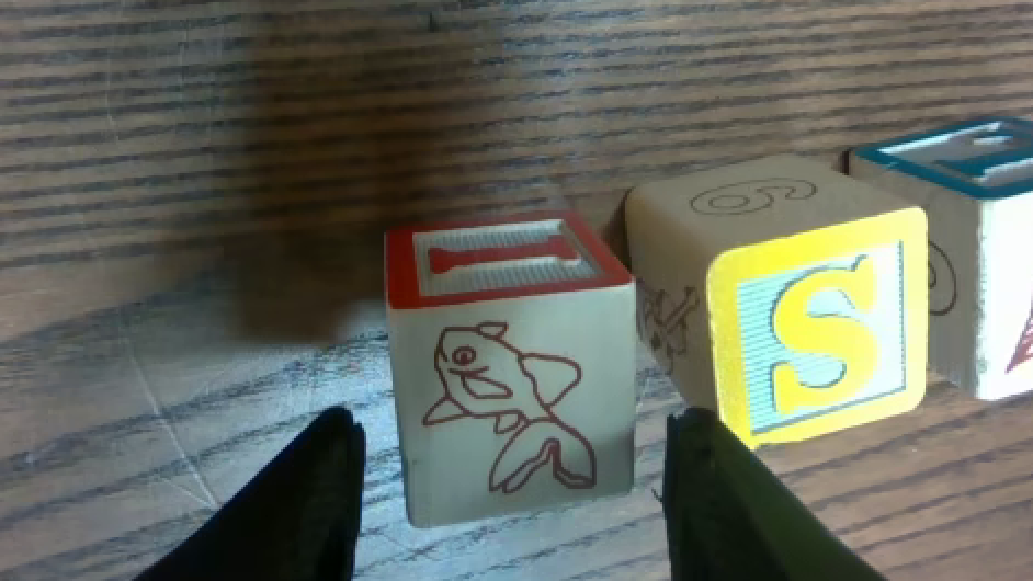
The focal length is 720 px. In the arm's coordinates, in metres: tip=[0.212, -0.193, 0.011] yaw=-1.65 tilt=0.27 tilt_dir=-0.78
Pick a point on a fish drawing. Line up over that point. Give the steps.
Fish drawing: at (507, 384)
Spot straight below the gripper: (500, 448)
Offset right in the picture ≈ 0.000 m
Offset up in the picture ≈ 0.014 m
Picture right, in the arm's axes = (cos(yaw), sin(yaw)) = (cos(-1.65), sin(-1.65)) = (-0.079, -0.997)
Picture up, in the arm's axes = (-sin(yaw), cos(yaw)) = (0.997, -0.079)
Move = offset right × picture right + offset up × picture up = 0.000 × (-0.079, -0.997) + 0.014 × (0.997, -0.079) = (0.014, -0.001) m
Target = tip + move = (0.212, -0.193) + (0.014, -0.001) = (0.226, -0.194) m
Length of the move = √(0.014² + (-0.001)²) = 0.014 m
Already lined up (within 0.02 m)? 0.014 < 0.02, so yes
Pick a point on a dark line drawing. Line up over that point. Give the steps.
Dark line drawing: at (746, 196)
Spot straight below the gripper: (500, 448)
Offset right in the picture ≈ 0.037 m
Offset up in the picture ≈ 0.032 m
Picture right, in the arm's axes = (cos(yaw), sin(yaw)) = (cos(-1.65), sin(-1.65)) = (-0.079, -0.997)
Picture up, in the arm's axes = (-sin(yaw), cos(yaw)) = (0.997, -0.079)
Move = offset right × picture right + offset up × picture up = 0.037 × (-0.079, -0.997) + 0.032 × (0.997, -0.079) = (0.029, -0.039) m
Target = tip + move = (0.212, -0.193) + (0.029, -0.039) = (0.241, -0.232) m
Length of the move = √(0.029² + (-0.039)²) = 0.049 m
Already lined up (within 0.02 m)? 0.049 ≥ 0.02, so no
